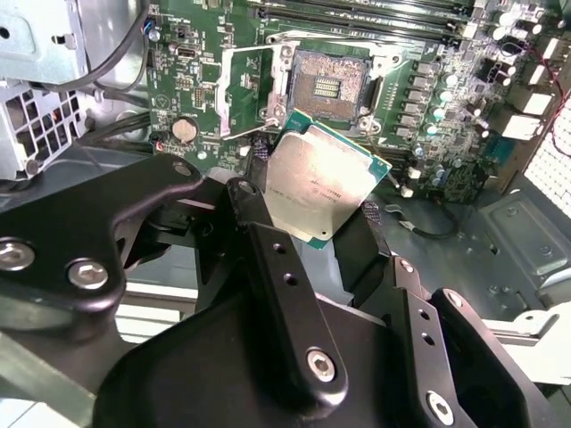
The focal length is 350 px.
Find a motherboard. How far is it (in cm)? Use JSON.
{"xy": [437, 85], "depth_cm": 27.7}
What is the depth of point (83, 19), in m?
0.269
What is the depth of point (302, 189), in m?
0.146
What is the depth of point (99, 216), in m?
0.075
